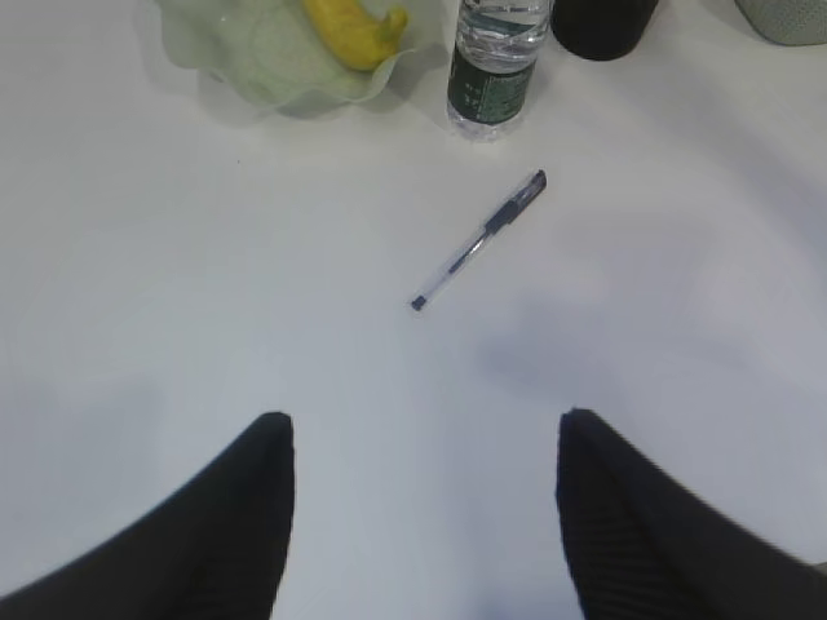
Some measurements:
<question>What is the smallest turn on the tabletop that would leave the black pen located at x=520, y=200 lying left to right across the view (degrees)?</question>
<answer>46</answer>
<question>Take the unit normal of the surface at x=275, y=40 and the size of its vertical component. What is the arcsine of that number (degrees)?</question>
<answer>89</answer>
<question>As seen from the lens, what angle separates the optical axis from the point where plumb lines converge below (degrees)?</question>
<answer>21</answer>
